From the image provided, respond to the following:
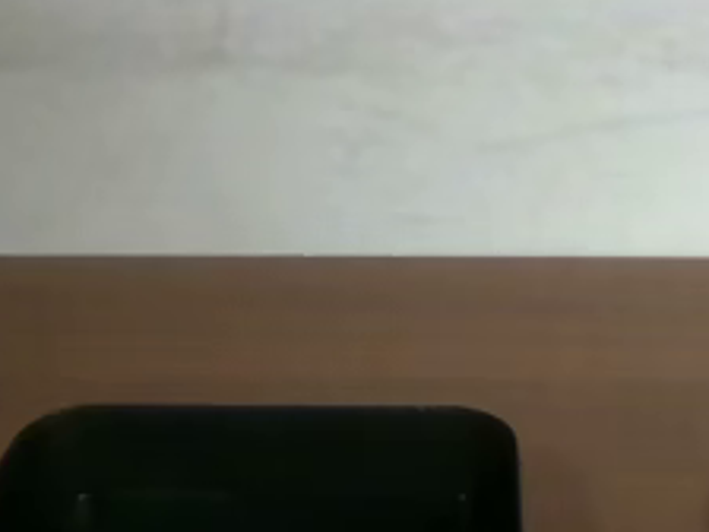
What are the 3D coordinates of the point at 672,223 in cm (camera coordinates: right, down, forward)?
(19.0, -2.5, 60.8)

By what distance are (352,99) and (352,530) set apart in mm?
291

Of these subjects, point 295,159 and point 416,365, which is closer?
point 416,365

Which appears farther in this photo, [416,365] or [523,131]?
[523,131]

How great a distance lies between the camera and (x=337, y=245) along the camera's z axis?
63.9 centimetres

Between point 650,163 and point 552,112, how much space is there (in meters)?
0.065

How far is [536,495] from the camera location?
40.4cm

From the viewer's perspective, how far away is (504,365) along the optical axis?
0.502 m

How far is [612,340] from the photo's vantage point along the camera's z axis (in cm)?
52.1

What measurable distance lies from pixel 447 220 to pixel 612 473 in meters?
0.243

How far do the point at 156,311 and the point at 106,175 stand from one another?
10.7 centimetres

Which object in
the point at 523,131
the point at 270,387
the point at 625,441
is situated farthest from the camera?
the point at 523,131

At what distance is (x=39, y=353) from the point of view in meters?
0.541

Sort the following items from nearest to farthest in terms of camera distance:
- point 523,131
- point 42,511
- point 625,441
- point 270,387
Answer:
point 42,511 → point 625,441 → point 270,387 → point 523,131

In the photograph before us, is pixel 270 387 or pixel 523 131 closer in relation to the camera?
pixel 270 387

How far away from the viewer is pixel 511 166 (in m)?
0.606

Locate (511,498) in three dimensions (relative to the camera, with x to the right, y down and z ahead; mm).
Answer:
(56, 82, 355)

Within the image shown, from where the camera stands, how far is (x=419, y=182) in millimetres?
617

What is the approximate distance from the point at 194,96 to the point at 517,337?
236 millimetres

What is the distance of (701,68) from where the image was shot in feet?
1.872

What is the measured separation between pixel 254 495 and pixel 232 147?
0.273 meters

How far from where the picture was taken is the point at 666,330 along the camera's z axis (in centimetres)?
52.9

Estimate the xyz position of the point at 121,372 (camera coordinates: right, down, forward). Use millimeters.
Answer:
(-115, 54, 518)
